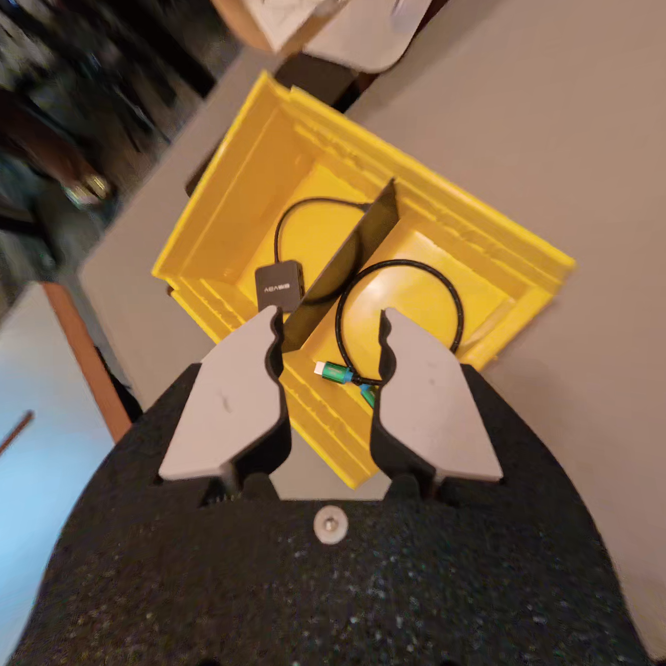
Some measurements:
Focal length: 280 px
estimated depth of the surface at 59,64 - 63.2 in
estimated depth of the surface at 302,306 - 10.2 in
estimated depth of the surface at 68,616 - 1.6 in
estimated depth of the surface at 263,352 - 3.8 in
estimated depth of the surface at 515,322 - 8.6 in
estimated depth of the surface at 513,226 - 6.9 in
